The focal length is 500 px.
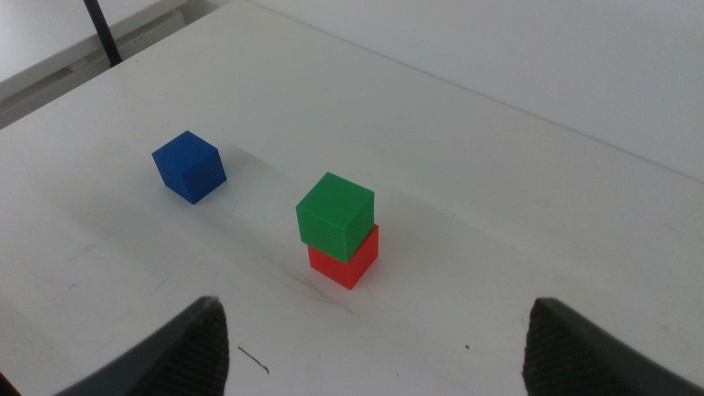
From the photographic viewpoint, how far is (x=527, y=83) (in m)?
0.635

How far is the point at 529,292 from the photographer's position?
493 mm

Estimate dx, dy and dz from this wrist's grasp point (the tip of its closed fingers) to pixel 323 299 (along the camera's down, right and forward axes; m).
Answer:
(0.070, -0.034, 0.373)

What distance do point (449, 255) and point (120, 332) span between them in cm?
33.1

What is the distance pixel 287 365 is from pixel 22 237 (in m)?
0.341

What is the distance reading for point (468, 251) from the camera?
1.711 feet

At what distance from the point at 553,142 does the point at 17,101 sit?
774 millimetres

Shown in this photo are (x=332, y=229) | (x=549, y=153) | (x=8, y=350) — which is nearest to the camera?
(x=332, y=229)

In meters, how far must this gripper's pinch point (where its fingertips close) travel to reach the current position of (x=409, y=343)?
0.355

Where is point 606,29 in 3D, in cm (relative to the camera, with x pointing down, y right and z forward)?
(-17.9, 27.1, 53.3)

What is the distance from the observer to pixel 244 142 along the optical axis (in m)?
0.640

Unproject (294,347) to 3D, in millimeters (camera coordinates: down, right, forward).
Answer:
(138, -53, 459)

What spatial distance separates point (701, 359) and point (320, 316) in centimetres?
34.6

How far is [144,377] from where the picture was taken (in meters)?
0.079

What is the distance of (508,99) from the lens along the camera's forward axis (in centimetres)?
67.0

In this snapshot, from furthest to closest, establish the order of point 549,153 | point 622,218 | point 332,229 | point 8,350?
point 549,153, point 622,218, point 8,350, point 332,229

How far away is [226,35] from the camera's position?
0.810 meters

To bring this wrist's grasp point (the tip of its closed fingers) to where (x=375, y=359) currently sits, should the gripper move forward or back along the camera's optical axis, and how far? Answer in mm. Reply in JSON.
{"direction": "forward", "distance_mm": 331}

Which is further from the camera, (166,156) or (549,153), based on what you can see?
(549,153)

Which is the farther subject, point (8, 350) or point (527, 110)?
point (527, 110)

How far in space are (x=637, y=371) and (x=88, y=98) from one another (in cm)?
77.7

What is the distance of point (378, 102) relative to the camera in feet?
2.259

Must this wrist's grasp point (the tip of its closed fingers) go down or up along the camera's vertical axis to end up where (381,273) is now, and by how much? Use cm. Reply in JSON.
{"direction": "down", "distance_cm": 4.6}

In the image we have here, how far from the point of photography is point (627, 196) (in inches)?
22.61

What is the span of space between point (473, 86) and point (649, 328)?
1.219 feet

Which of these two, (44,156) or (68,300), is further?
(44,156)

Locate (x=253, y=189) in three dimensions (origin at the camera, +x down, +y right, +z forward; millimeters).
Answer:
(-9, -116, 588)
